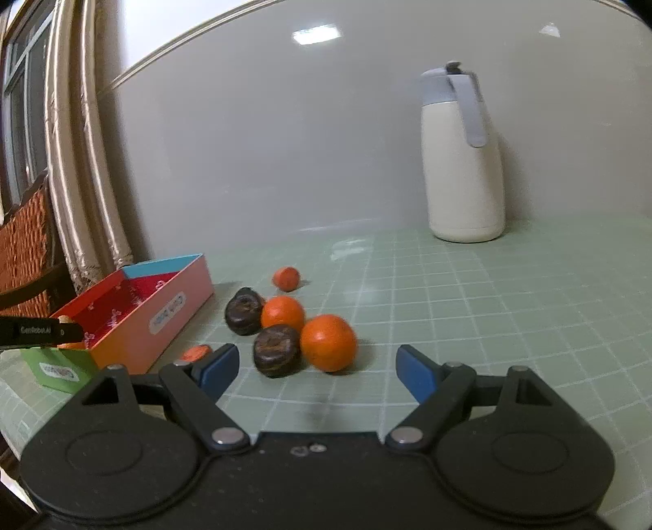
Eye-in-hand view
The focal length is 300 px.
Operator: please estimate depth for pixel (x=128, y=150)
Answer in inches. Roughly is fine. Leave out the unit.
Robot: 26
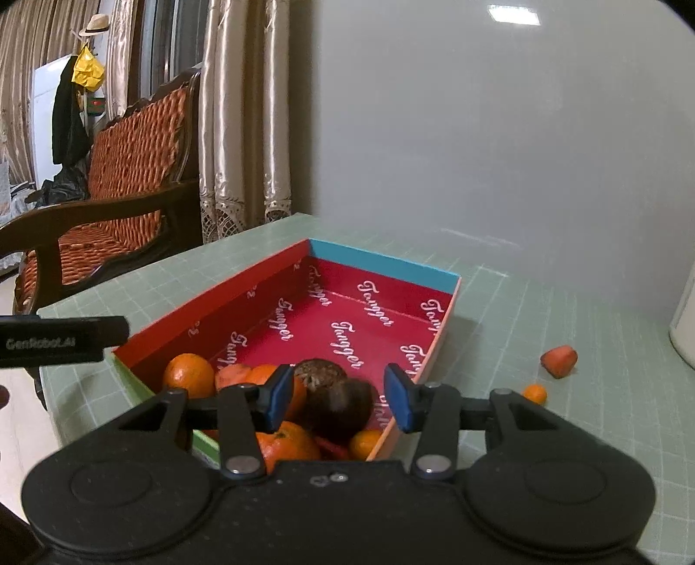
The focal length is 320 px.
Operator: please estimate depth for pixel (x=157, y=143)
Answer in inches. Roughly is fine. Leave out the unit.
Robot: 30
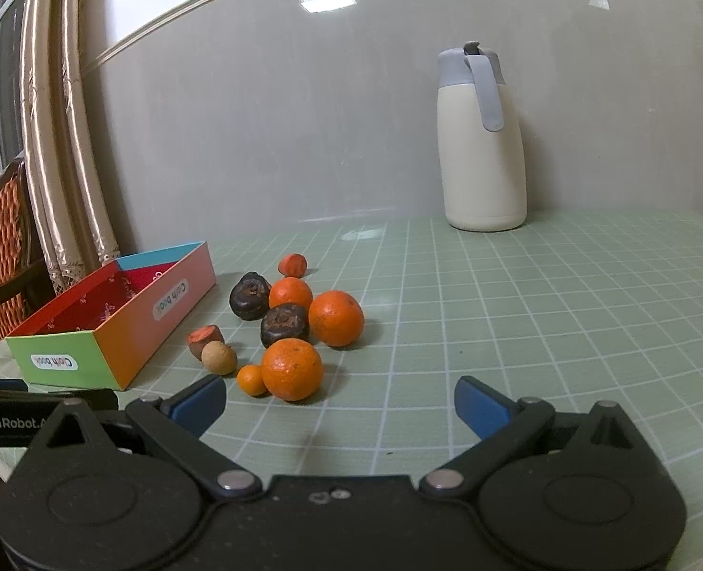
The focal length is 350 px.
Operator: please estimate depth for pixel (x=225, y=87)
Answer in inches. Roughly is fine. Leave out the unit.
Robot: 23
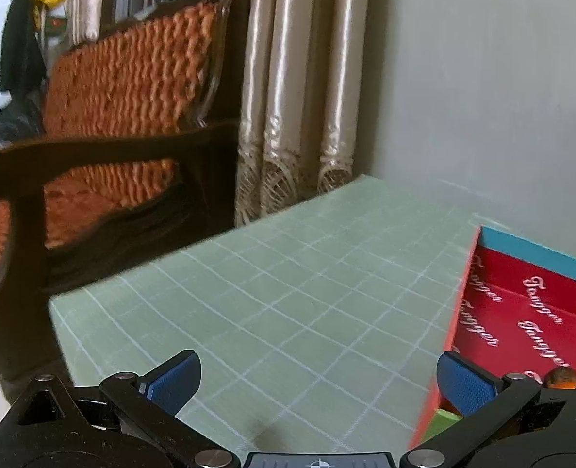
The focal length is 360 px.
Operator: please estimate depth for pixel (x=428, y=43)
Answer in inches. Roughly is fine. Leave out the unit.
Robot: 21
